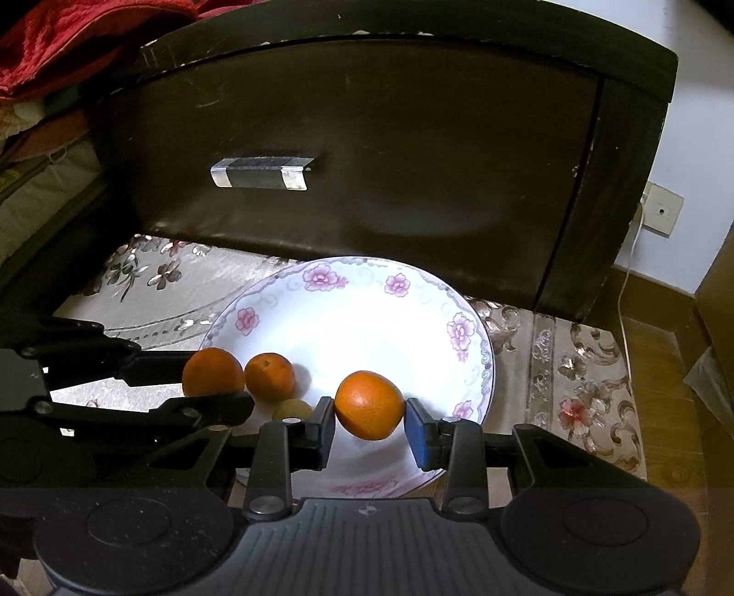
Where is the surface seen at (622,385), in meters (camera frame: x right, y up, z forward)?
(0.186, -0.045, 0.196)

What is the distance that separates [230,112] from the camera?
0.21 m

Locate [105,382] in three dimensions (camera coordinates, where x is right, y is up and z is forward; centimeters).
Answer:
(-21.8, -4.8, 21.6)

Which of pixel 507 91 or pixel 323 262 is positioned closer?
pixel 507 91

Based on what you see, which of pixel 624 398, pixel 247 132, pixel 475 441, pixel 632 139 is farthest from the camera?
pixel 247 132

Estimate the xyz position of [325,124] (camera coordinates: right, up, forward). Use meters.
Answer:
(-0.029, 0.134, 0.200)

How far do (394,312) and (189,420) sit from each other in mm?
159

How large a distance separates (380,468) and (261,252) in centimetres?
23.5

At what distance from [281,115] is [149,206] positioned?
0.726 ft

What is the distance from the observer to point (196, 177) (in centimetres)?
26.7

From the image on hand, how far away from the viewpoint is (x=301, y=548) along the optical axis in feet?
0.14

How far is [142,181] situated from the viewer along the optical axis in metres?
0.29

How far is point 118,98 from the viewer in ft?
0.70

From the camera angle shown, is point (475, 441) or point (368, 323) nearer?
point (475, 441)

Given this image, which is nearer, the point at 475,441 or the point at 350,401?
the point at 475,441

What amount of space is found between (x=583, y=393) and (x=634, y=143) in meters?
0.17

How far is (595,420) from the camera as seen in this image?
0.599 ft

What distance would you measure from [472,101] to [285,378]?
197 mm

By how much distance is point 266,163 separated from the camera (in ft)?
0.73

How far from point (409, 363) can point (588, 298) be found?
149mm

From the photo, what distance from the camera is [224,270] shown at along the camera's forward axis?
295mm

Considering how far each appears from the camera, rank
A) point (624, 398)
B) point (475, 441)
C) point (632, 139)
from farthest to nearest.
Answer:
point (624, 398) > point (632, 139) > point (475, 441)

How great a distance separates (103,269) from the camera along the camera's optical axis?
316 mm
